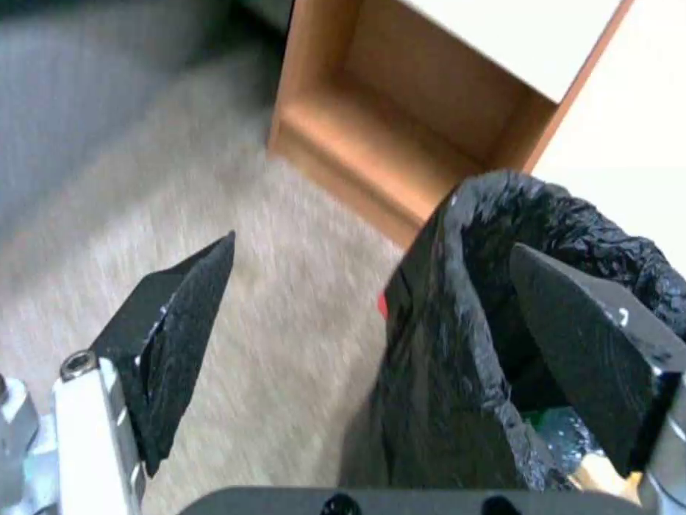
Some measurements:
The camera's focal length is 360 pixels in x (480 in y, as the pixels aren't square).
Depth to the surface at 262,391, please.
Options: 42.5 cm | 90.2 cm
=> 42.5 cm
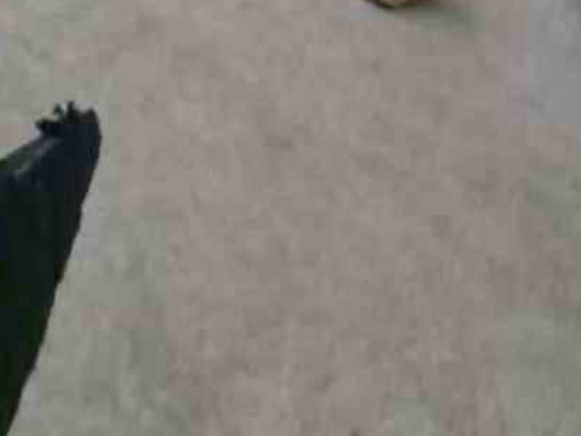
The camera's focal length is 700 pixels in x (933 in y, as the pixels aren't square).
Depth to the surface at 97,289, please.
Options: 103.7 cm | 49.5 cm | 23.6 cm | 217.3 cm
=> 23.6 cm
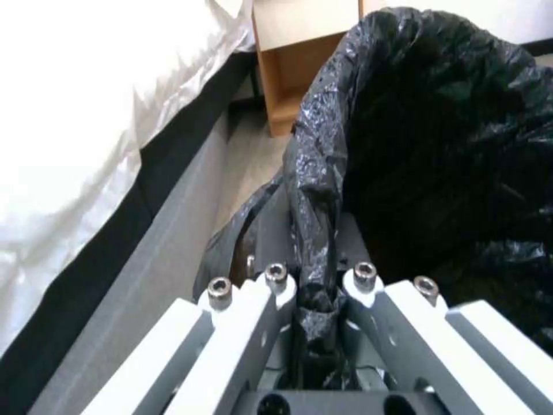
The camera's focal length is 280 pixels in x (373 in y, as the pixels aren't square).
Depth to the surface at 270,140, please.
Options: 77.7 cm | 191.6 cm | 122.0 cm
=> 122.0 cm
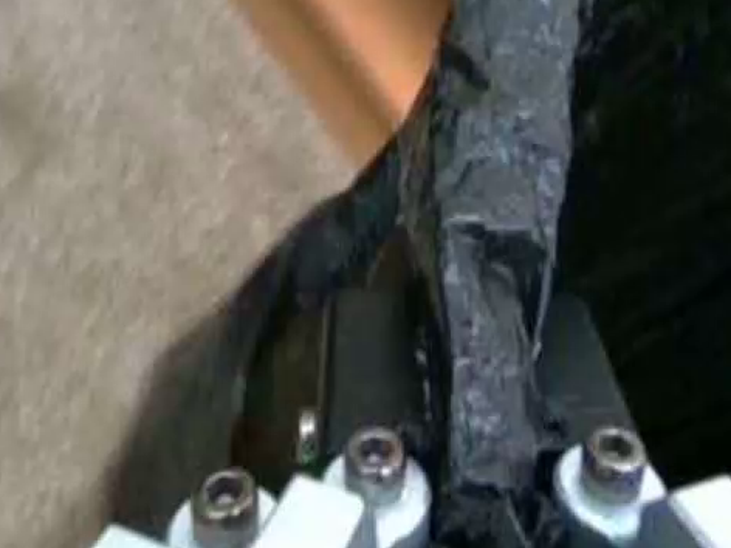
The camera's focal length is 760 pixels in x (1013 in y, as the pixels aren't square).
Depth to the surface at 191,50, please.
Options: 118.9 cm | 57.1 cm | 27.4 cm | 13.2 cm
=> 57.1 cm
